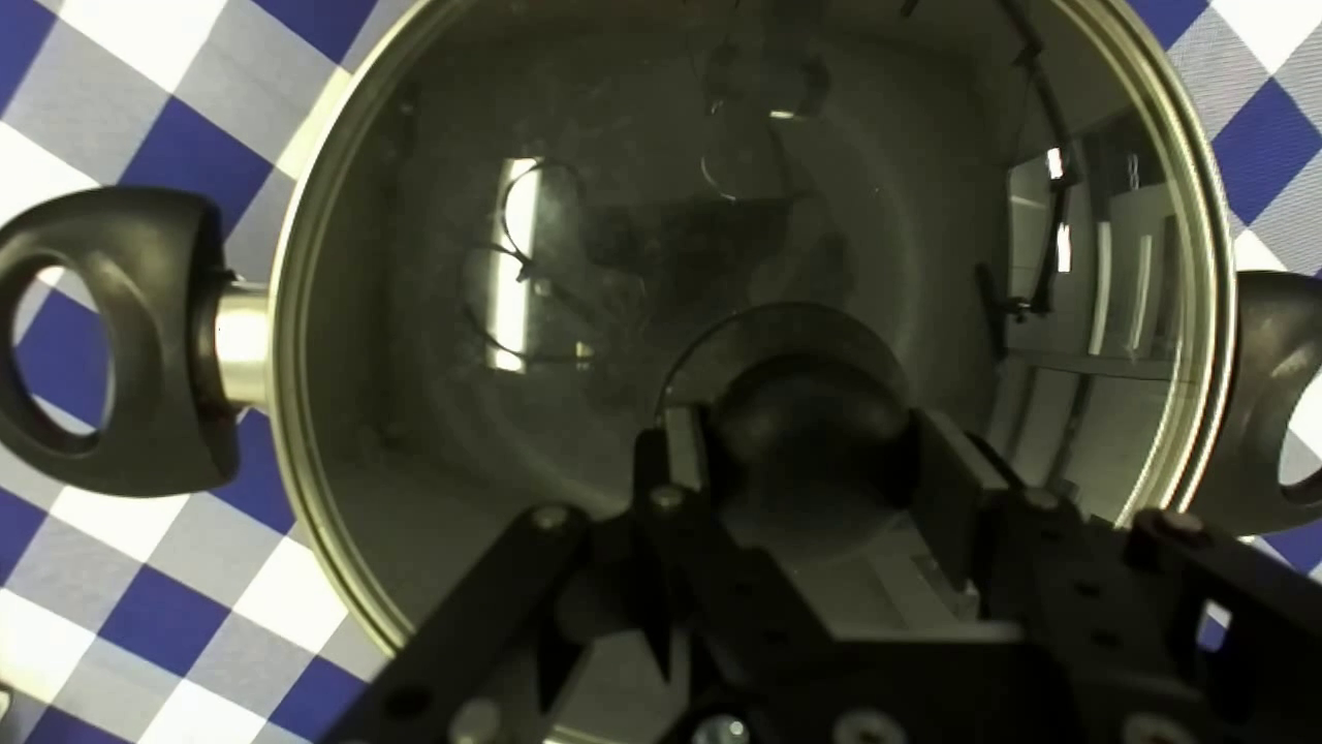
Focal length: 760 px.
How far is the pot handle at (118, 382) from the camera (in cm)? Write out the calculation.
Actual size ≈ 8.1 cm
Edges: (118, 187), (118, 494)
Size in pixels = 494 - 187 = 307 px
Distance from the camera = focal length * actual size / size in pixels = 760 * 8.1 / 307 = 20.1 cm
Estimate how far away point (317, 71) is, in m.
0.268
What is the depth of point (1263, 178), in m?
0.310
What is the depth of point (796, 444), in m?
0.149
